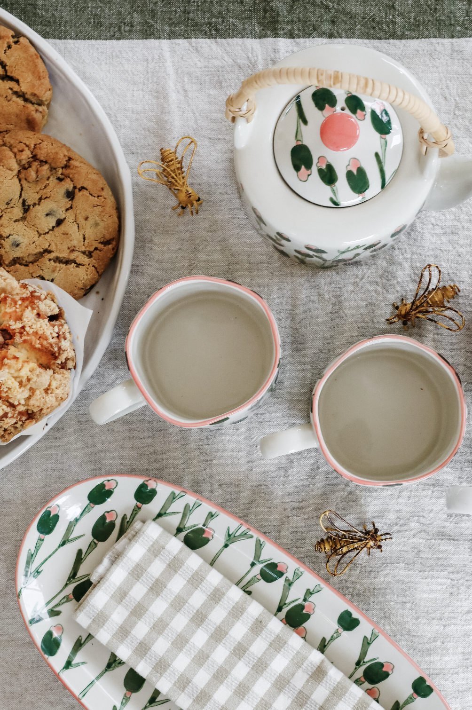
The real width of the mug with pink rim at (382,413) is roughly 9.8 centimetres.
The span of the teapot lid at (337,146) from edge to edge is 6.8 centimetres.
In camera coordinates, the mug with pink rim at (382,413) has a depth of 43.4 centimetres.
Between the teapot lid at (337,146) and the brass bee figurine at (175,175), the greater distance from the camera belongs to the brass bee figurine.
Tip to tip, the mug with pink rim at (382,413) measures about 13.8 centimetres.
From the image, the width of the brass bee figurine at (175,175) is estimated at 3.3 centimetres.
